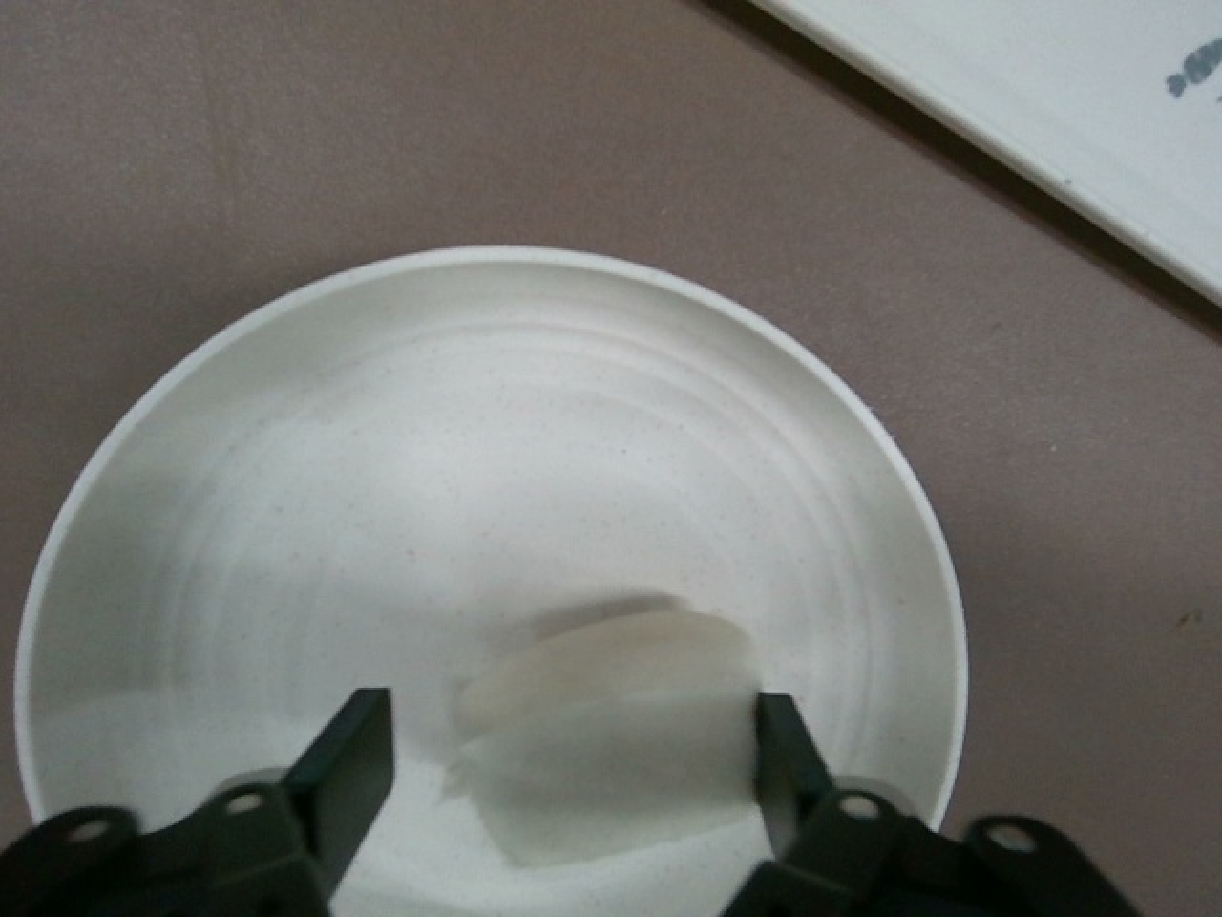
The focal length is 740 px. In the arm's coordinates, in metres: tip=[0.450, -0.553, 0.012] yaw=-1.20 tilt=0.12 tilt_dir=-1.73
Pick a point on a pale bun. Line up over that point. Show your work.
Pale bun: pixel (602, 707)
Going straight down, the gripper lands at: (570, 746)
Error right in the image ≈ 0.005 m
Error up in the image ≈ 0.019 m
Image right, in the arm's axes = (cos(yaw), sin(yaw)) = (cos(-1.20), sin(-1.20)) = (0.362, -0.932)
Image up, in the arm's axes = (-sin(yaw), cos(yaw)) = (0.932, 0.362)
Move = error right × image right + error up × image up = 0.005 × (0.362, -0.932) + 0.019 × (0.932, 0.362) = (0.020, 0.002) m
Goal = tip + move = (0.450, -0.553) + (0.020, 0.002) = (0.470, -0.551) m
Distance to move = √(0.020² + 0.002²) = 0.02010 m
Lined up before moving (within 0.02 m)? 0.02010 ≥ 0.02, so no
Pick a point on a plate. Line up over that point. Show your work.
Plate: pixel (478, 438)
Going straight down, the gripper lands at: (570, 746)
Error right in the image ≈ -0.018 m
Error up in the image ≈ 0.068 m
Image right, in the arm's axes = (cos(yaw), sin(yaw)) = (cos(-1.20), sin(-1.20)) = (0.362, -0.932)
Image up, in the arm's axes = (-sin(yaw), cos(yaw)) = (0.932, 0.362)
Move = error right × image right + error up × image up = -0.018 × (0.362, -0.932) + 0.068 × (0.932, 0.362) = (0.057, 0.041) m
Goal = tip + move = (0.450, -0.553) + (0.057, 0.041) = (0.507, -0.512) m
Distance to move = √(0.057² + 0.041²) = 0.070 m
Lined up before moving (within 0.02 m)? 0.070 ≥ 0.02, so no
